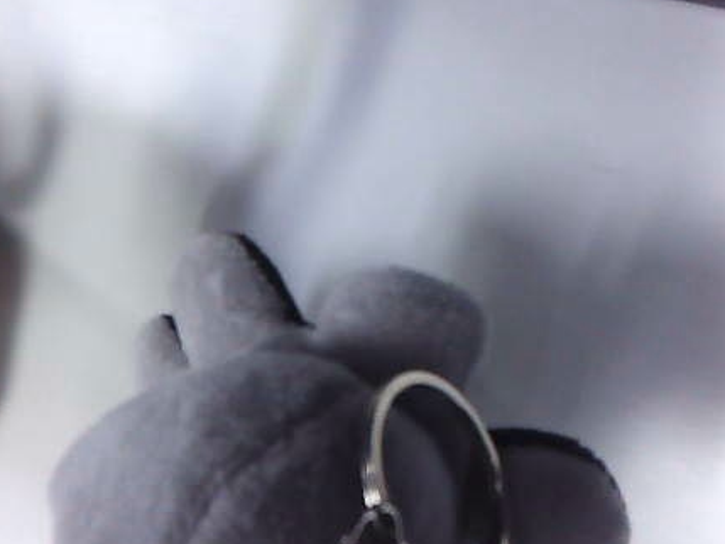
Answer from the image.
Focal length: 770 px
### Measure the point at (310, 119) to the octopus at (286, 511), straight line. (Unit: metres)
0.096

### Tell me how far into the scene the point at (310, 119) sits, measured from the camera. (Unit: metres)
0.154

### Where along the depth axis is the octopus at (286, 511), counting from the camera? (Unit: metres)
0.075

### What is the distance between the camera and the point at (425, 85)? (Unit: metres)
0.145

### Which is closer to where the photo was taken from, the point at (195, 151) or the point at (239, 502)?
point at (239, 502)

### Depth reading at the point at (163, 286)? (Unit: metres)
0.173

